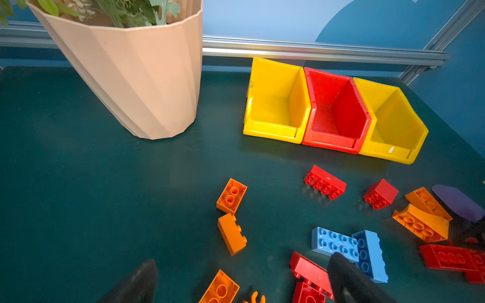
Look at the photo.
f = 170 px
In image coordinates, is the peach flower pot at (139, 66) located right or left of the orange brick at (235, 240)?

Left.

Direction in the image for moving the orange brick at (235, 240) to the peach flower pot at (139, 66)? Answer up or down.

Up.

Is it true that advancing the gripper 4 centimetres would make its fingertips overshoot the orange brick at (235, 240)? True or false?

False.

